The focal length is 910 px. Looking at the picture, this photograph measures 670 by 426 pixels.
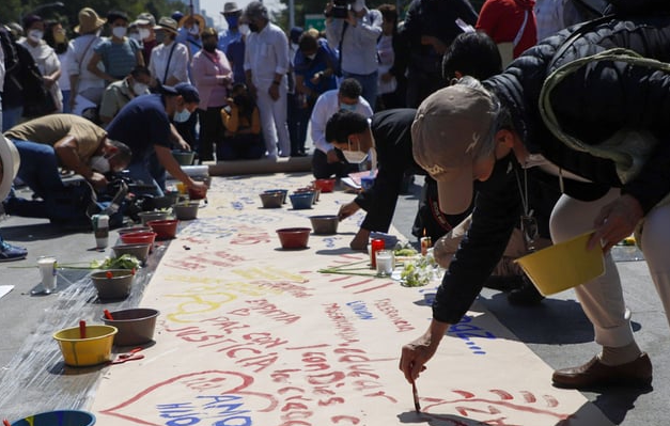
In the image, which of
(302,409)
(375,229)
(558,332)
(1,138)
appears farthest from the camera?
(375,229)

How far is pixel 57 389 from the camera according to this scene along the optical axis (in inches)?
127

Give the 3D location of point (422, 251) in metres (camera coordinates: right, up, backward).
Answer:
(0.49, -0.22, -5.08)

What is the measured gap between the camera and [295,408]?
294 cm

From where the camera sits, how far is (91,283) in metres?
4.97

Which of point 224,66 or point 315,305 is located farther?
point 224,66

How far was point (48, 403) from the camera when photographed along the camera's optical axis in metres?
3.09

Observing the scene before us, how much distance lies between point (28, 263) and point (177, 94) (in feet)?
10.3

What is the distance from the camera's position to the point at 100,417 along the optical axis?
2.91m

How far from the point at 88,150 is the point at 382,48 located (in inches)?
166

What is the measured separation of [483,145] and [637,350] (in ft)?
3.81

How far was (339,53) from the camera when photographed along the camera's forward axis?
10629mm

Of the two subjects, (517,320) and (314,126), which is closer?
(517,320)

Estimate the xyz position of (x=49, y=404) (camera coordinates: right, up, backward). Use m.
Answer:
(-0.96, -0.65, -3.08)

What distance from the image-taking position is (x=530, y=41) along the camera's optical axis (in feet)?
22.6

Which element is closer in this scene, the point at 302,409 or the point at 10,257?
the point at 302,409

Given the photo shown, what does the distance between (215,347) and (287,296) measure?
35.3 inches

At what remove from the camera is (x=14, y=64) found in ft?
23.3

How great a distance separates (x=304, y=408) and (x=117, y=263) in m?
2.24

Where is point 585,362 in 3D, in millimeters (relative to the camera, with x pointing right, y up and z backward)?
(911, -545, -3306)

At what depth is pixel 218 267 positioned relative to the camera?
533 cm

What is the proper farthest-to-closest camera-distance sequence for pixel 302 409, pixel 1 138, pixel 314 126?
pixel 314 126 → pixel 1 138 → pixel 302 409

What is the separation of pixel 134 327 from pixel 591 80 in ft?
7.17
